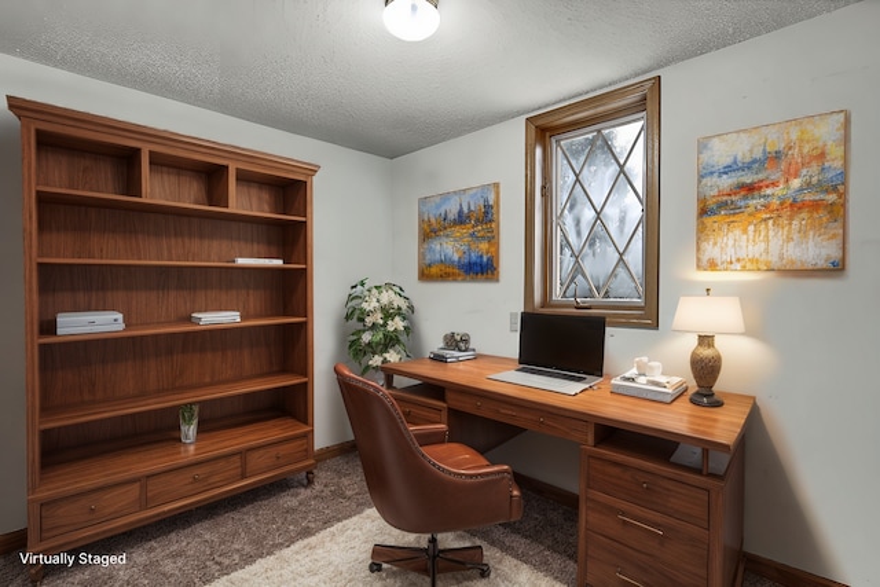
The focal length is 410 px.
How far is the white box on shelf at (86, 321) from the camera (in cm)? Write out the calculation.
Edges: (55, 324), (124, 320)
Physical size ~ 34.3 cm
Size in the image = sqrt((124 - 55)**2 + (324 - 320)**2) = 69 px
Distance from the camera = focal length * physical size / size in the image = 410 * 34.3 / 69 = 203.8 cm
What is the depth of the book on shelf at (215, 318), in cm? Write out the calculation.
Edges: (190, 319), (241, 316)
Physical size ~ 31.0 cm
Size in the image = sqrt((241 - 190)**2 + (319 - 316)**2) = 51 px
Distance from the camera = focal length * physical size / size in the image = 410 * 31.0 / 51 = 249.2 cm
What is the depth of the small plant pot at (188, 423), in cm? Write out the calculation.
Edges: (188, 404), (188, 444)
Physical size ~ 23.0 cm
Size in the image = 444 - 404 = 40 px
Distance from the camera = focal length * physical size / size in the image = 410 * 23.0 / 40 = 235.8 cm
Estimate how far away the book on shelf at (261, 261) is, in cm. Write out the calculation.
Edges: (233, 261), (284, 261)
Physical size ~ 31.7 cm
Size in the image = 284 - 233 = 51 px
Distance from the camera = focal length * physical size / size in the image = 410 * 31.7 / 51 = 254.8 cm
